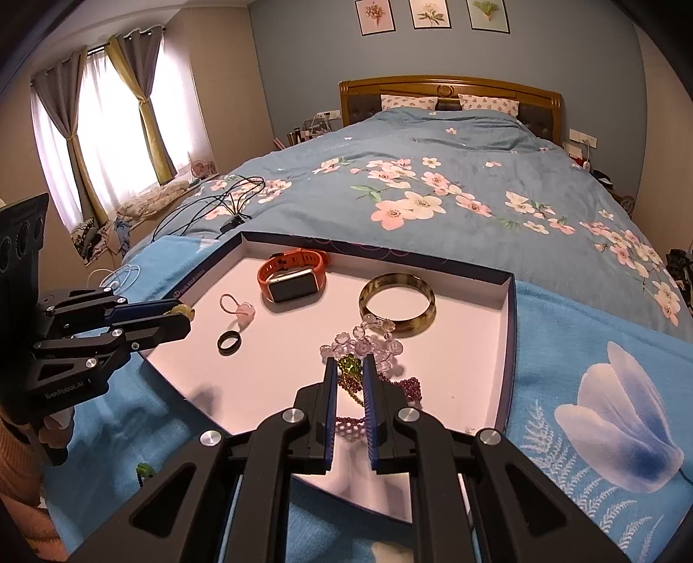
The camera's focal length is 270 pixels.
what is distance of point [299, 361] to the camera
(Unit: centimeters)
18.9
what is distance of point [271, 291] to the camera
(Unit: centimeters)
22.6
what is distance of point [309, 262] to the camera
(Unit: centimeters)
26.9
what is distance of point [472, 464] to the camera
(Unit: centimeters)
6.2
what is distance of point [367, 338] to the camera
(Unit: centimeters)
17.1
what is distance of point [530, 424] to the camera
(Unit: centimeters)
12.4
